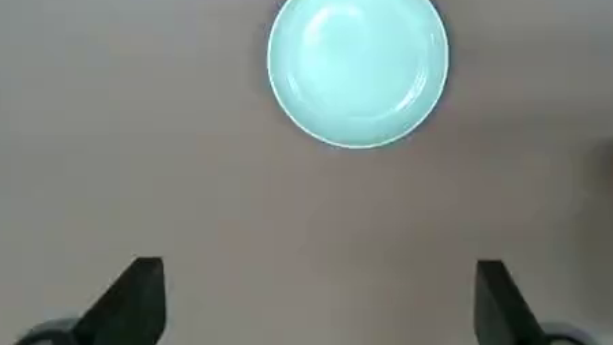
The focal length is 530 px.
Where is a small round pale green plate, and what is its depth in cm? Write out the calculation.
Pixel: (358, 41)
Edges: (267, 57), (447, 57)
Size in the image = 447 − 267 = 180 px
Physical size ≈ 19.9 cm
Distance from the camera = focal length × physical size / size in the image = 530 × 19.9 / 180 = 58.6 cm
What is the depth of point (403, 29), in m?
0.588
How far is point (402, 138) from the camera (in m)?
0.616
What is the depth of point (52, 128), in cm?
61.3
